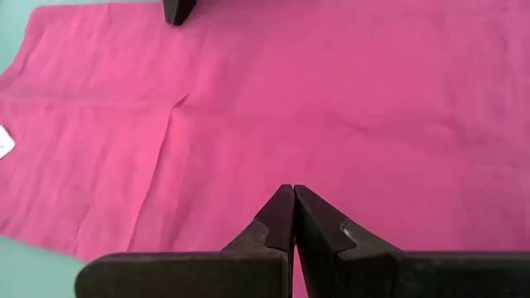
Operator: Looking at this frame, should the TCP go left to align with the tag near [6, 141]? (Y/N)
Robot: Y
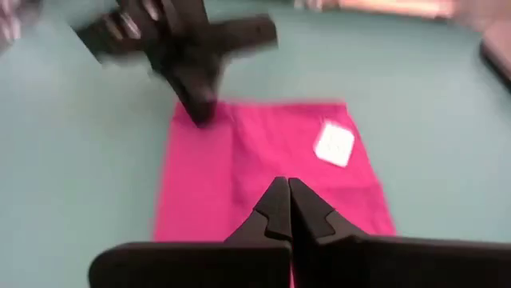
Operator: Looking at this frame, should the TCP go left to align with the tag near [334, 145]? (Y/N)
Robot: N
